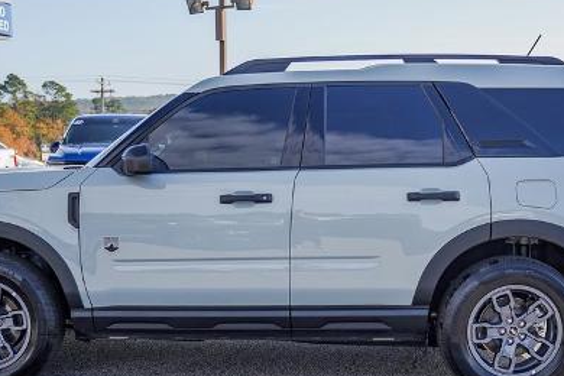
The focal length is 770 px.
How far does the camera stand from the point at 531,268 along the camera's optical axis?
14.9 feet

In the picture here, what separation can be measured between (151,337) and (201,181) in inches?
40.3

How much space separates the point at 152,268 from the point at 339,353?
1.78 m

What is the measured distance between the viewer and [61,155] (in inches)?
546

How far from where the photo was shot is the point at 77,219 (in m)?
4.66

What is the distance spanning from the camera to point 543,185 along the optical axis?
15.1ft

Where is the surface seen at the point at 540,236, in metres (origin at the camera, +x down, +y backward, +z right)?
(0.29, -4.57, 1.52)

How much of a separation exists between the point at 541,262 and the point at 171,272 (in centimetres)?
224

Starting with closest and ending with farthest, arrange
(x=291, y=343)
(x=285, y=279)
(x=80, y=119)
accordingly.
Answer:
1. (x=285, y=279)
2. (x=291, y=343)
3. (x=80, y=119)

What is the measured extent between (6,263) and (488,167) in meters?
2.98

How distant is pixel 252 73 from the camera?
16.1ft

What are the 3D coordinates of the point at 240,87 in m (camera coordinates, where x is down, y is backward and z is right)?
(-0.62, -4.83, -0.26)

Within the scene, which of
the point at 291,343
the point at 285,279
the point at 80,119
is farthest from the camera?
the point at 80,119

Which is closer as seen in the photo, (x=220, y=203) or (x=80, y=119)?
(x=220, y=203)

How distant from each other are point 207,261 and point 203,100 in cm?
101

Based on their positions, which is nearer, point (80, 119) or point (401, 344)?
point (401, 344)

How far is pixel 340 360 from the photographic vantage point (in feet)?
18.0

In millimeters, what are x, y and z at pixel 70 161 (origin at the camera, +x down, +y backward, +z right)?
(-474, -13693, -3763)

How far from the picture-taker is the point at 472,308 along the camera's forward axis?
456cm

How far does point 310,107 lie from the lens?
475cm

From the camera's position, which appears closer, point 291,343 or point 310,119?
point 310,119

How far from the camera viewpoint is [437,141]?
4665 mm

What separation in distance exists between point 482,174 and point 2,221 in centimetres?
292
